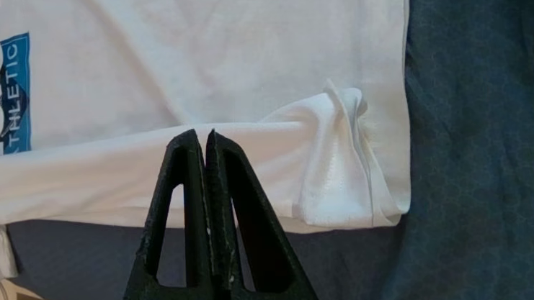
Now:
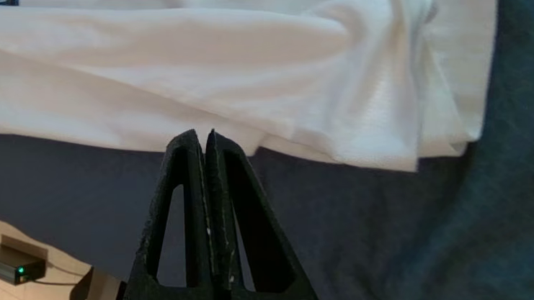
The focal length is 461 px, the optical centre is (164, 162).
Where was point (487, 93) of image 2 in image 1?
[409, 176]
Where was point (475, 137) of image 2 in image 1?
[405, 210]
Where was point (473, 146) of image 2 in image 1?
[405, 217]
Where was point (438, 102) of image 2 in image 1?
[373, 184]
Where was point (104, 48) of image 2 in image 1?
[105, 140]
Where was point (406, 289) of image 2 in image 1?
out of view
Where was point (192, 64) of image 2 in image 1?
hidden
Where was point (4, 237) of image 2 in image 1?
[20, 295]
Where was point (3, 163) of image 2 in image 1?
[21, 237]
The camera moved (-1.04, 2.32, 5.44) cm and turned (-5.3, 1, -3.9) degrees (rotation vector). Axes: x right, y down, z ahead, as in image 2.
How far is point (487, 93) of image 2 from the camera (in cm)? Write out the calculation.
Same point in image 1: (409, 176)
Lens distortion: small
Without the rotation = (409, 176) rotated by (5.3, -1, 3.9) degrees = (399, 150)
Shift in x = 399 - 487 = -88 px
Pixels from centre = 399 - 164 = 235 px
Depth = (focal length * move right - pixels from centre * move ahead) / shift = (461 * (-1.04) - 235 * 5.44) / (-88) = (-479.44 - 1278.4) / (-88) = -1757.84 / (-88) = 20.0 cm
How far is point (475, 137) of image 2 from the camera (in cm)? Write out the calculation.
Same point in image 1: (405, 210)
Lens distortion: small
Without the rotation = (405, 210) rotated by (5.3, -1, 3.9) degrees = (391, 183)
Shift in x = 391 - 475 = -84 px
Pixels from centre = 391 - 164 = 227 px
Depth = (focal length * move right - pixels from centre * move ahead) / shift = (461 * (-1.04) - 227 * 5.44) / (-84) = (-479.44 - 1234.88) / (-84) = -1714.32 / (-84) = 20.4 cm
